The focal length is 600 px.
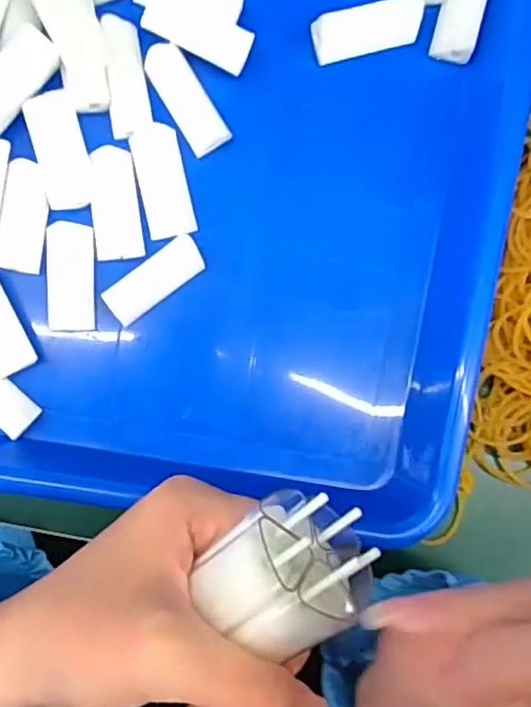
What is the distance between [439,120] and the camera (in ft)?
0.976

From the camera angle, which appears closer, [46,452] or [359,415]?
[46,452]

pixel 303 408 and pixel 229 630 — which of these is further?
pixel 303 408

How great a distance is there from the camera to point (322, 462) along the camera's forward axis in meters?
0.290

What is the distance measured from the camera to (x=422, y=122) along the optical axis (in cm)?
29.7

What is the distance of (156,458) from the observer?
0.275 metres

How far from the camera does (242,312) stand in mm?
276

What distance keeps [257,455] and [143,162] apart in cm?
14.2

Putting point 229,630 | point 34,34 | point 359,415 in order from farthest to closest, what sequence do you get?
point 359,415 > point 34,34 > point 229,630

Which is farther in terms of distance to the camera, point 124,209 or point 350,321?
point 350,321

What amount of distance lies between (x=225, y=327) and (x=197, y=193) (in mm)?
60

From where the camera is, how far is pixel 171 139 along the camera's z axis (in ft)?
0.881

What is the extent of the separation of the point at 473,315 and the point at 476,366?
0.072 ft

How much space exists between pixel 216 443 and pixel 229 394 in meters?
0.024

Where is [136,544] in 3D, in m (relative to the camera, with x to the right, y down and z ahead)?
(-0.040, 0.059, 0.178)

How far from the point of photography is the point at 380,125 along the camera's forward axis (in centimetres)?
29.6

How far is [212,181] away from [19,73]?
9.1 centimetres

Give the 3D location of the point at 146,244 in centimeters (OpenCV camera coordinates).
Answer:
(-5.4, -4.8, 26.7)

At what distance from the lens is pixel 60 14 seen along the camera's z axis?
0.247 meters

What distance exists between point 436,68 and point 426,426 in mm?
164

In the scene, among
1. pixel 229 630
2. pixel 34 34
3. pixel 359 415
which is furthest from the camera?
pixel 359 415

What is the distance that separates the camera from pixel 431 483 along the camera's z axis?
0.905ft

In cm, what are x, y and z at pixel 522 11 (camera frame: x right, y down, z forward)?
(10.5, -14.3, 28.4)
